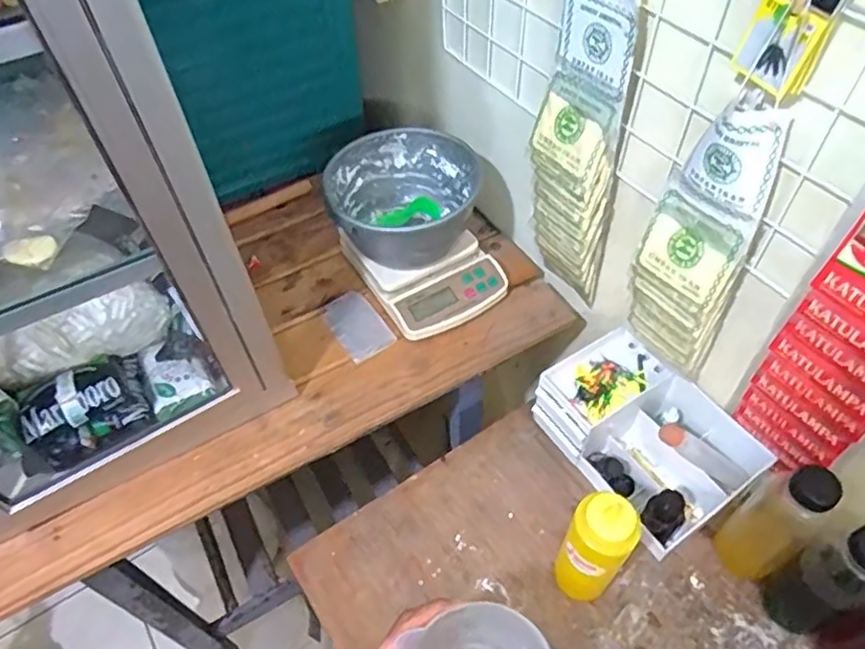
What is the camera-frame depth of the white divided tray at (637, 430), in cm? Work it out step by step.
Edges: (570, 354), (714, 516)
True size across the view: about 26.1 cm
Apparent size = sqrt((714 - 570)^2 + (516 - 354)^2) = 217 px
Focal length: about 630 px
Depth = focal length * true size / apparent size = 630 * 26.1 / 217 = 75.8 cm
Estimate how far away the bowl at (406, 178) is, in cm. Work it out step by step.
Edges: (321, 185), (480, 185)
True size across the view: about 20.8 cm
Apparent size = 480 - 321 = 159 px
Depth = focal length * true size / apparent size = 630 * 20.8 / 159 = 82.4 cm
